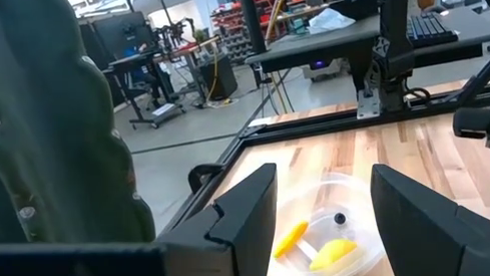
| fingertip plane to the dark round berry at (340, 218) (centimetres) | 28.2 |
| forward end effector travel left to the yellow lemon at (338, 247) (centimetres) | 19.2 |
| Cam view up-or-down from the gripper's centerline for the dark round berry at (340, 218) | down |
| TCP correction for the yellow lemon at (338, 247) (centimetres; positive means right and down) | [3.7, 19.8] |
| sideways move to the dark round berry at (340, 218) (centimetres; count right as positive) | 5.2 |
